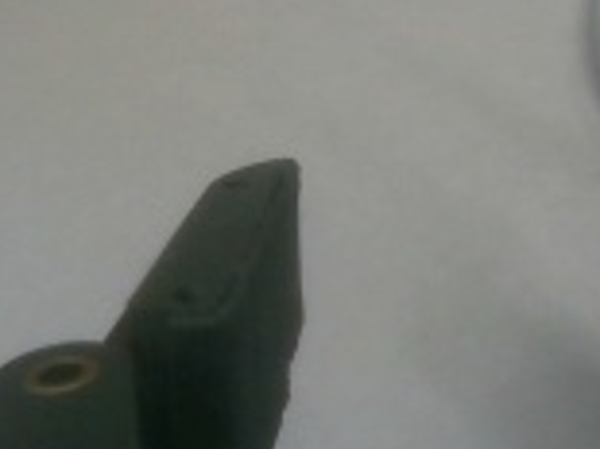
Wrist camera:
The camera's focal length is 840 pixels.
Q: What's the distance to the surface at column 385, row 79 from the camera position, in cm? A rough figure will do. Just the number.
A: 18
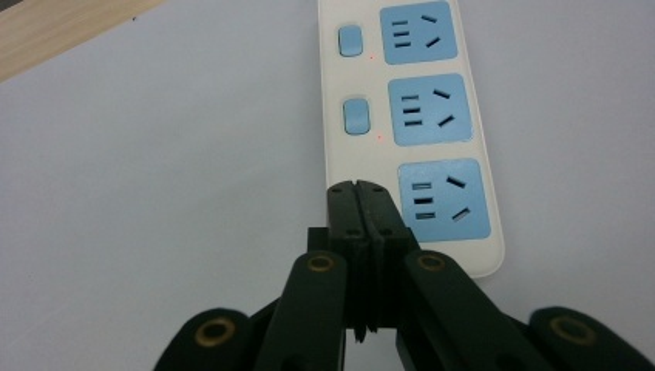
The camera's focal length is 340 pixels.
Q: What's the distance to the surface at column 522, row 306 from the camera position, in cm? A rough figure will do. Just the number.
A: 15
